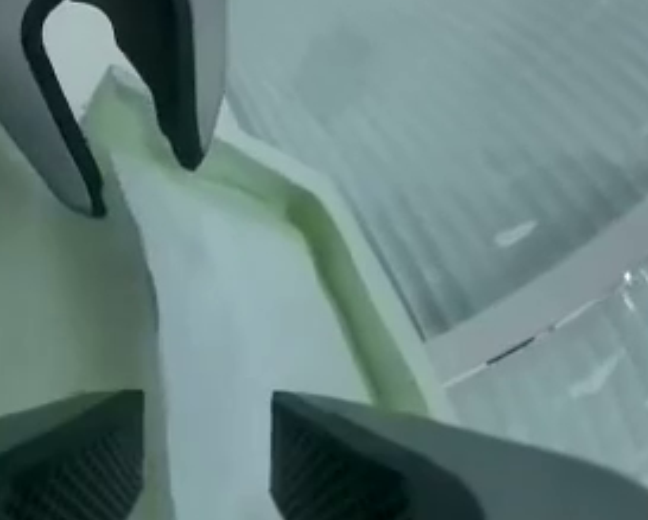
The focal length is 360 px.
lens-to-sheet at <202, 397> distance: 15.7 cm
the sheet at <202, 397> to the point at <459, 404> dist: 23.0 cm
the point at <342, 340> depth value: 27.8 cm
depth to the point at <392, 295>: 29.9 cm
more distant: the point at <459, 404> or the point at <385, 146>: the point at <385, 146>
the point at <518, 74> distance from viewpoint: 32.9 cm
farther of the point at <229, 195> and the point at <418, 153>: the point at <418, 153>
